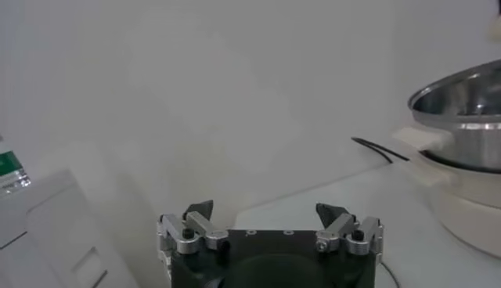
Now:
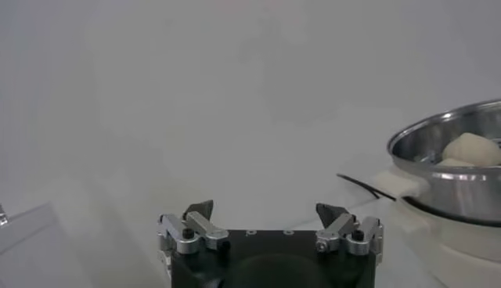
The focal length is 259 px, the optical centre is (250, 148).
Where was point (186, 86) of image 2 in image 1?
[199, 47]
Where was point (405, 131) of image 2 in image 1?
[427, 89]
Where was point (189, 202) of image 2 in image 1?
[203, 165]
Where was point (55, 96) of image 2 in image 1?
[68, 59]
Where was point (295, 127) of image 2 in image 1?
[310, 90]
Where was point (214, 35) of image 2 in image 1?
out of view
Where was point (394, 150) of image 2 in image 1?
[415, 106]
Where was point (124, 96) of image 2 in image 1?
[137, 58]
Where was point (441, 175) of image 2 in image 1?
[466, 126]
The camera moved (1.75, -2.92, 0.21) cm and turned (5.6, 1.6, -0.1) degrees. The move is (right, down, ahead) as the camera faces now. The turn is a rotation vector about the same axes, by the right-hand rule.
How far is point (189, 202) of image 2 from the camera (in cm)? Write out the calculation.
Same point in image 1: (203, 165)
Lens distortion: small
Corrected for the turn = (203, 165) rotated by (-5.6, -1.6, 0.1) degrees = (195, 191)
Parallax in y = 191 - 202 = -11 px
Pixels from centre = 191 - 148 = 43 px
Depth = (focal length × move down - pixels from centre × move ahead) / parallax = (259 × (-2.92) - 43 × 0.21) / (-11) = (-756.28 - 9.03) / (-11) = -765.31 / (-11) = 69.6 cm
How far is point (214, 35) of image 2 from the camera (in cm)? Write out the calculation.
Same point in image 1: out of view, so can't triangulate
Depth by eye ≈ 62.0 cm
